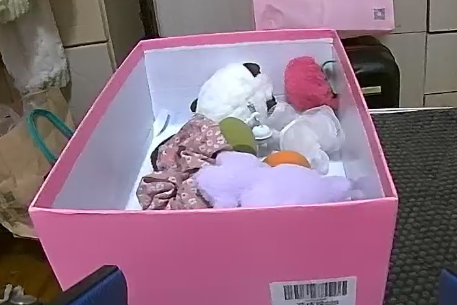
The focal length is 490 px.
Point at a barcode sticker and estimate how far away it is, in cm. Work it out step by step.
Pixel: (314, 299)
Edge pixels: (271, 304), (356, 298)
Apparent size = √((356 − 271)² + (304 − 298)²) = 85 px
Real size ≈ 5.1 cm
Distance = focal length × real size / apparent size = 490 × 5.1 / 85 = 29.4 cm
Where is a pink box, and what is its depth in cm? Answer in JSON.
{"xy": [206, 257], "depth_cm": 25.8}
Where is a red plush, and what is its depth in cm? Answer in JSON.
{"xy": [307, 81], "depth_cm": 46.3}
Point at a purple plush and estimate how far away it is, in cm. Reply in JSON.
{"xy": [271, 185], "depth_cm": 34.9}
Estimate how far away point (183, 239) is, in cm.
25.1
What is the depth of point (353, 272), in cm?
26.6
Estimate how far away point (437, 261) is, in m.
0.35
